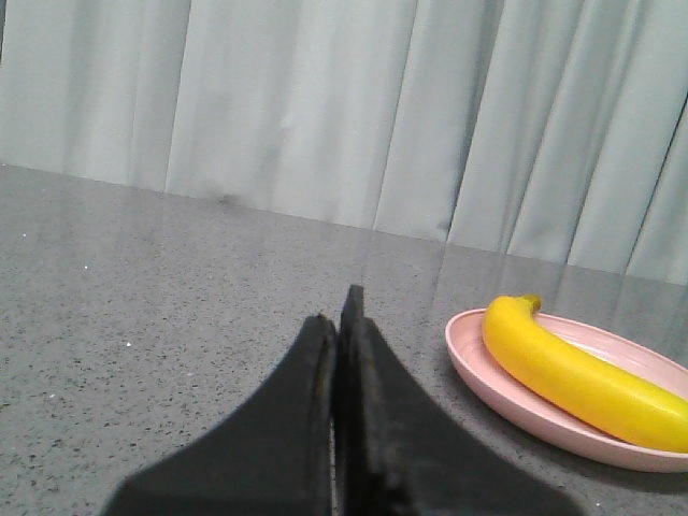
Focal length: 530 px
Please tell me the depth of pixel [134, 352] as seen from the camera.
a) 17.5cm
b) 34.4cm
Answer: b
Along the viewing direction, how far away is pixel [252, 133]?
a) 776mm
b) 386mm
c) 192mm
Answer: a
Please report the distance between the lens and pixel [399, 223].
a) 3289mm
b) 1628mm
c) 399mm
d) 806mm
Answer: d
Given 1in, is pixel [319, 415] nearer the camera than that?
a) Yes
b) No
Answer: b
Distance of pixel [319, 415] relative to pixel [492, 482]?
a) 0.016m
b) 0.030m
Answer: b
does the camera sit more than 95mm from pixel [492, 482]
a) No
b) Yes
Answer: a
